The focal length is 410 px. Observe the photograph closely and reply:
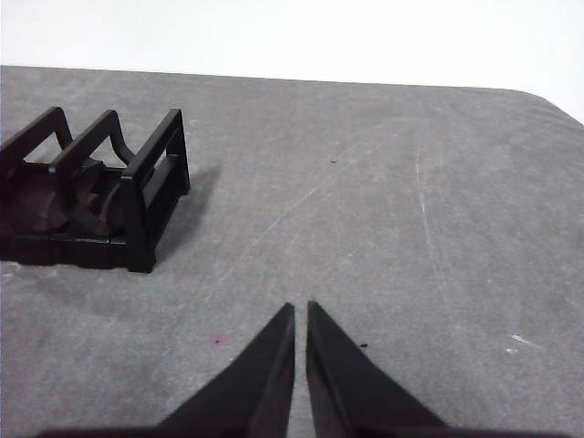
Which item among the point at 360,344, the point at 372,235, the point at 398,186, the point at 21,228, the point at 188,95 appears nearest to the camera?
the point at 360,344

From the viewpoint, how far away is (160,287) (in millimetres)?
285

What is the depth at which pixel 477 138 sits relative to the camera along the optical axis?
21.04 inches

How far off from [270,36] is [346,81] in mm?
144

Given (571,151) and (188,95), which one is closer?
(571,151)

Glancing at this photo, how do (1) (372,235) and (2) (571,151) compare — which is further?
(2) (571,151)

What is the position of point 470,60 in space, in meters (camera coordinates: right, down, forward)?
(0.280, -0.258, 0.679)

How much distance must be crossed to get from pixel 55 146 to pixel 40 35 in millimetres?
327

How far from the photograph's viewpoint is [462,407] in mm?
226

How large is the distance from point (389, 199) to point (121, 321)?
0.256 metres

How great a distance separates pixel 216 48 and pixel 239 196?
0.381m

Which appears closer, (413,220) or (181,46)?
(413,220)

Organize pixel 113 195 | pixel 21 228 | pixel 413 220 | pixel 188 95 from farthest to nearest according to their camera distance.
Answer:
pixel 188 95
pixel 413 220
pixel 113 195
pixel 21 228

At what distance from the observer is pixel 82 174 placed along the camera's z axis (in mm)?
308

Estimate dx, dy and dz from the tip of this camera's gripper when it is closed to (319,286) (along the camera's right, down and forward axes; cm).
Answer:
(1.4, 2.0, 17.2)

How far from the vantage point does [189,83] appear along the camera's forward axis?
639mm

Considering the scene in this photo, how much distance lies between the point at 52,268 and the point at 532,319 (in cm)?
33.6

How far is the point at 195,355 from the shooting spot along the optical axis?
0.792 feet

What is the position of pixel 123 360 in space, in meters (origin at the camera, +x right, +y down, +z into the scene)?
(-0.100, 0.082, 0.236)

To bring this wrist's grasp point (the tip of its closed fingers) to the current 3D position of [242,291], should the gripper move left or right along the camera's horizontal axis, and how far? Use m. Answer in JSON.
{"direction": "left", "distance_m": 0.041}

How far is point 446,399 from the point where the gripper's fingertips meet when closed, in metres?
0.151

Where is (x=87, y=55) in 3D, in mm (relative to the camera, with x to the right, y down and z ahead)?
(-341, -261, 664)

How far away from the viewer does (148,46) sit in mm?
658

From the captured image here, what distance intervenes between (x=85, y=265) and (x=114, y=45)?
19.49 inches

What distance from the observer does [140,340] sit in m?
0.248

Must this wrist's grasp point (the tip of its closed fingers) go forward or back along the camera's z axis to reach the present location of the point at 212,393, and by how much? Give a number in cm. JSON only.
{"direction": "back", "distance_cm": 4.8}

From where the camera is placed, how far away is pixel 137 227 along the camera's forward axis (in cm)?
27.5
